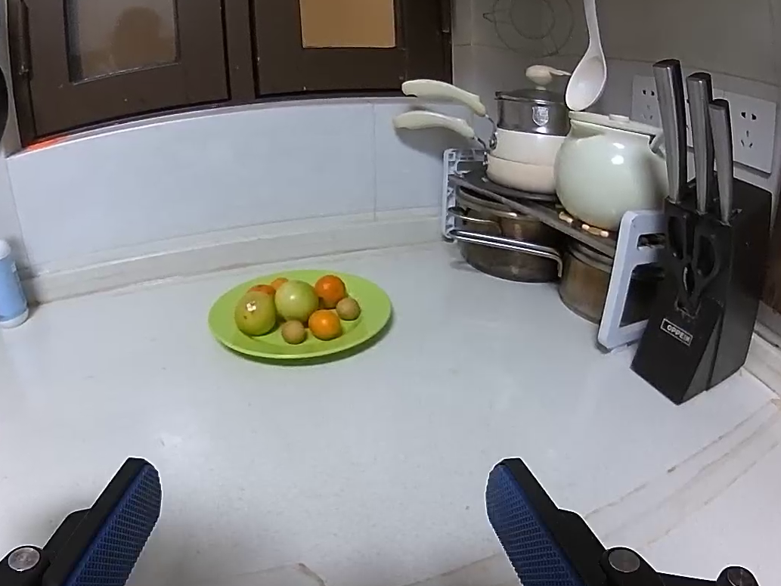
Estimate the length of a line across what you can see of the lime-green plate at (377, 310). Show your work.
Actual size ≈ 21.9 cm
Edges: (208, 319), (391, 311)
Size in pixels = √((391 - 208)² + (319 - 311)²) = 183 px
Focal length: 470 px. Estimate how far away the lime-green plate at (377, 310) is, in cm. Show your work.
Depth = focal length × actual size / size in pixels = 470 × 21.9 / 183 = 56.2 cm
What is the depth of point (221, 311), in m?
0.57
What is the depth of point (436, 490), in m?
0.33
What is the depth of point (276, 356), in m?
0.47
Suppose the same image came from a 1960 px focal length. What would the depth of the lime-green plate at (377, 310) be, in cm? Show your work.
Depth = focal length × actual size / size in pixels = 1960 × 21.9 / 183 = 234.6 cm
